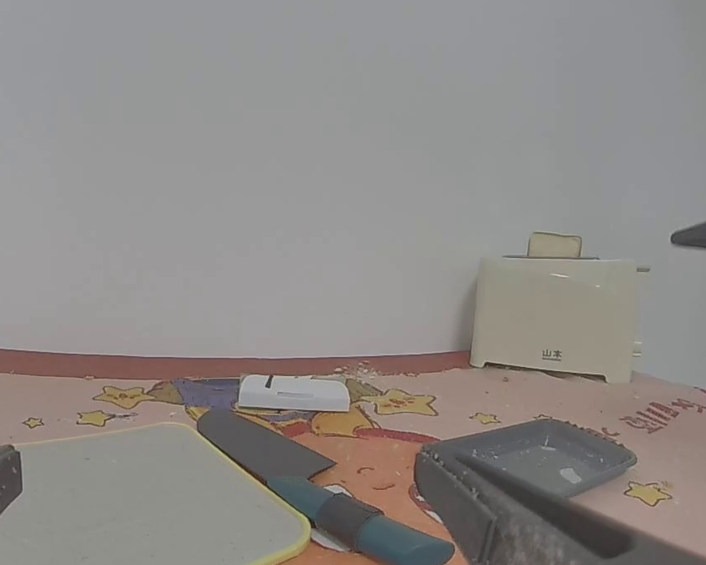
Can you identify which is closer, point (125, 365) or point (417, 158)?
point (125, 365)

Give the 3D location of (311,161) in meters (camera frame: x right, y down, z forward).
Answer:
(-0.058, -0.182, 0.642)

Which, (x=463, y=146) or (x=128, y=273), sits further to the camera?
(x=463, y=146)

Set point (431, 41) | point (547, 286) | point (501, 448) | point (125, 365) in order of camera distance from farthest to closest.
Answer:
point (431, 41) → point (547, 286) → point (125, 365) → point (501, 448)

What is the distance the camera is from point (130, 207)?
1.826 ft

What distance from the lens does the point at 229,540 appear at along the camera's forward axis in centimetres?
22.6

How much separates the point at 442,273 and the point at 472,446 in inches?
15.34

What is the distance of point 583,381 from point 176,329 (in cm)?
56.9

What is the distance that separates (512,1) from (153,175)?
74.2cm

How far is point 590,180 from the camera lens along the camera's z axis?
826 mm

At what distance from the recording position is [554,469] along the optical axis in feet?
1.13

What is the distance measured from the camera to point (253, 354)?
2.090ft

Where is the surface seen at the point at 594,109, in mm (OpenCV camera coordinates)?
(504, -326, 827)

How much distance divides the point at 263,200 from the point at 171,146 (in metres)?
0.16

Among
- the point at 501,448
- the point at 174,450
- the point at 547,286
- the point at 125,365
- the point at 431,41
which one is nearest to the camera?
the point at 174,450

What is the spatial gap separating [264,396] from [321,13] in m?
0.58

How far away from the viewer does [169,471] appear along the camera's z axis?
0.941 ft

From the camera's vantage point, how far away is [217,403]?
1.466ft

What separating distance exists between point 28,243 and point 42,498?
44.9 centimetres

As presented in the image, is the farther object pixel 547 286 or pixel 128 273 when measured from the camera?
pixel 547 286

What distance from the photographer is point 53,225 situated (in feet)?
1.70

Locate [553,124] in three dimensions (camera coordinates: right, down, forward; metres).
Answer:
(0.388, -0.281, 0.791)

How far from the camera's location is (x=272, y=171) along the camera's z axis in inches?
24.54
